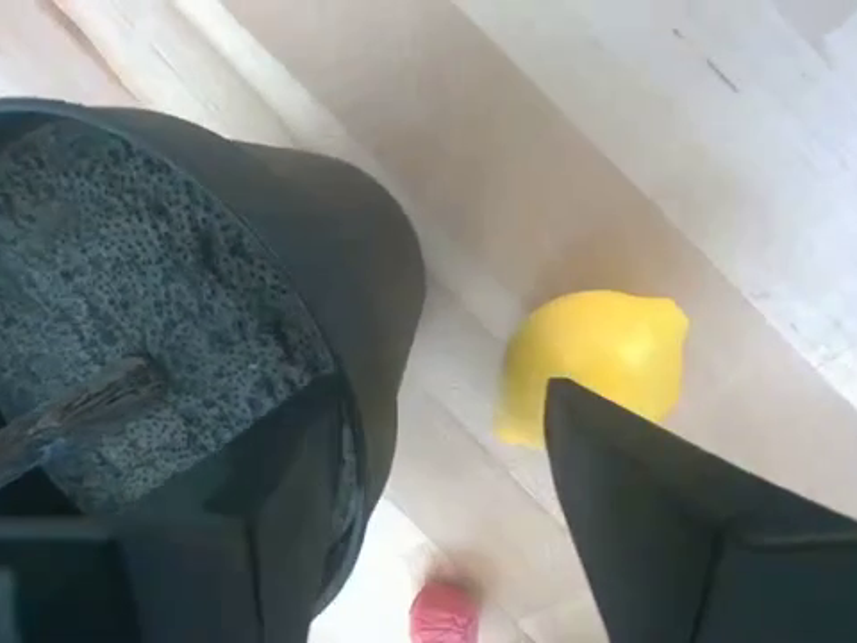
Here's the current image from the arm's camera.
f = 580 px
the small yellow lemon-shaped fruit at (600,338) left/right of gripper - right
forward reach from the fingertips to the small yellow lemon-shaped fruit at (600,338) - 4 centimeters
